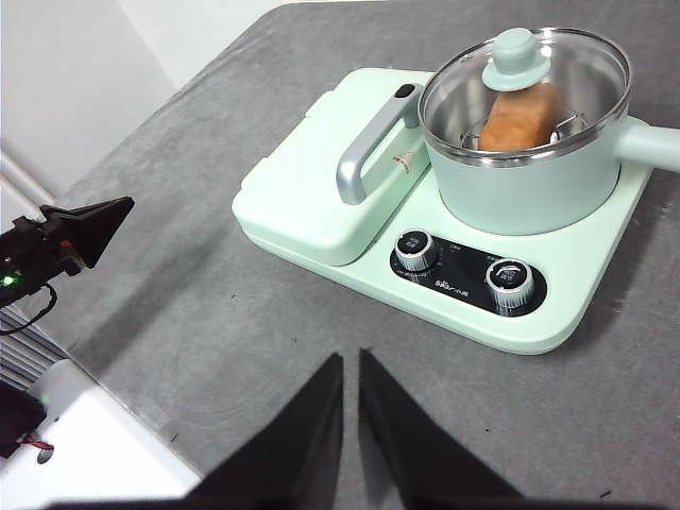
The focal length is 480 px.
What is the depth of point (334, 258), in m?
0.44
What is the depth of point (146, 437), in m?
0.47
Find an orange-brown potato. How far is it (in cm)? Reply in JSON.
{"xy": [523, 121], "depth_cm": 37.1}
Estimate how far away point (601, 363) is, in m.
0.37
